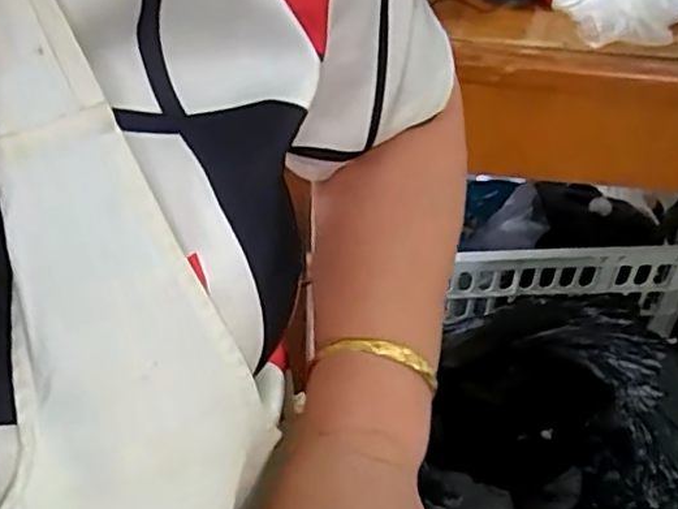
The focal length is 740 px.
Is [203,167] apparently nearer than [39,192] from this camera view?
No

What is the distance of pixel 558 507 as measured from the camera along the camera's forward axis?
730 mm

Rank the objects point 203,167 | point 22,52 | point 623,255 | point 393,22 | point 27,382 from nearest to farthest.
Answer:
point 22,52 < point 27,382 < point 203,167 < point 393,22 < point 623,255

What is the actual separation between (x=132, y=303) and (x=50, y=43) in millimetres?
66

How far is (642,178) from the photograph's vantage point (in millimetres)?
589

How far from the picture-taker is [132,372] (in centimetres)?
20.4

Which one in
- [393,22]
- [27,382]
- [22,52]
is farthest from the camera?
[393,22]

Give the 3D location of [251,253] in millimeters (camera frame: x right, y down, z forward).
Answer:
(-26, 0, 223)

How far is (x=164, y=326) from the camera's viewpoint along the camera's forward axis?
8.07 inches

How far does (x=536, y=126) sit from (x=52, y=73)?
51.3cm

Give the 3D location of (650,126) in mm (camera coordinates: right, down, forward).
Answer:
(242, -98, 570)

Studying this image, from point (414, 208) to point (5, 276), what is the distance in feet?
0.678

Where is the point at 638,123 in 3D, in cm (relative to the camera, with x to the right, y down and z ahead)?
(23.3, -10.1, 57.2)

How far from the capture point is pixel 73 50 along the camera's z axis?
0.170 meters

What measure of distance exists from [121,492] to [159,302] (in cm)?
6.0

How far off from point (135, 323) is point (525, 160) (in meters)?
0.499

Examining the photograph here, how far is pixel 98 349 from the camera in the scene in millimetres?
195

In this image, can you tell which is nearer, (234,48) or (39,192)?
(39,192)

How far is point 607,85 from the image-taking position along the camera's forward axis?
57.5 centimetres

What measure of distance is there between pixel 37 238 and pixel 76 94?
34 mm

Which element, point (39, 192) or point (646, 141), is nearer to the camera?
point (39, 192)

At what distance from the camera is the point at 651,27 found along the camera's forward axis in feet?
1.762

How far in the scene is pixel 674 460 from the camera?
58.8 centimetres
